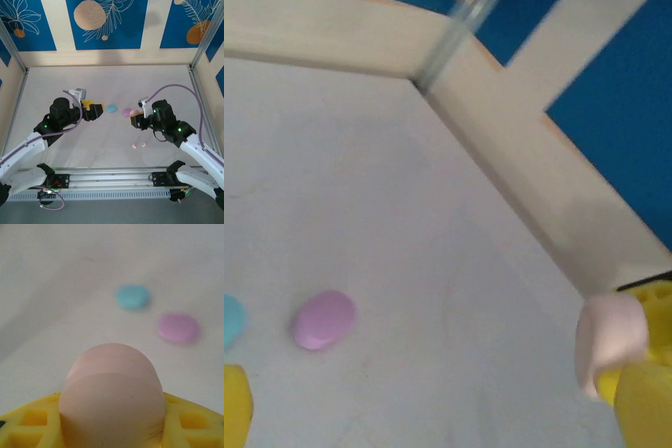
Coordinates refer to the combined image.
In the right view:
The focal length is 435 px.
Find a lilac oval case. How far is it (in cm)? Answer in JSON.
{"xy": [324, 319], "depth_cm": 37.2}
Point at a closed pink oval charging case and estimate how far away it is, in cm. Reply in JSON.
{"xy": [610, 338], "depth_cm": 21.4}
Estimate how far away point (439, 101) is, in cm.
88.9
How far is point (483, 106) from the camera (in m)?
0.828
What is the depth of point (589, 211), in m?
0.731
